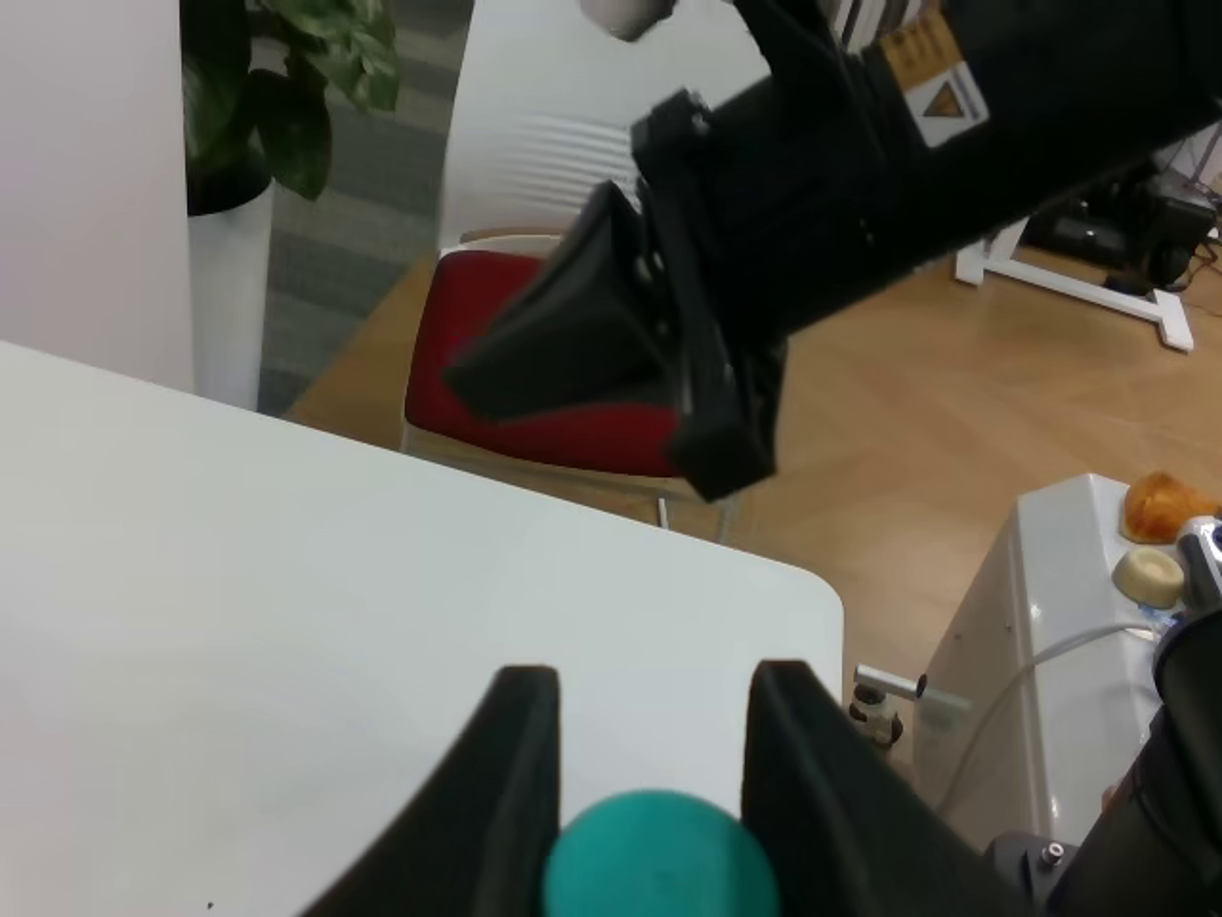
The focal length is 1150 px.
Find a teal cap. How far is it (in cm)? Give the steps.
Position in the image: (659, 866)
Edge pixels: (552, 853), (762, 853)
Apparent size = 762 - 552 = 210 px
True size ≈ 1.9 cm
Distance from the camera = focal length * true size / apparent size = 1150 * 1.9 / 210 = 10.4 cm
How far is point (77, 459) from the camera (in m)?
0.597
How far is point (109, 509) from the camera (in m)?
0.572
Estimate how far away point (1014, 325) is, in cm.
279.4
